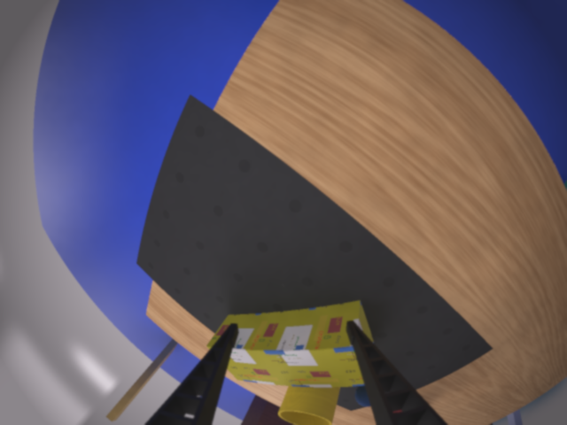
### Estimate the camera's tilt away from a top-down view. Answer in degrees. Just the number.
28

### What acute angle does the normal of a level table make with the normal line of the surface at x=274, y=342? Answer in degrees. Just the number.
90

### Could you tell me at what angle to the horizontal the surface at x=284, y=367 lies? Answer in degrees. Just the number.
0

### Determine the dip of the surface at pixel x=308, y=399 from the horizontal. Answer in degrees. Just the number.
90

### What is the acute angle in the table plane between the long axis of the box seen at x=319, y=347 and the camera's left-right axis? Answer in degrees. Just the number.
25

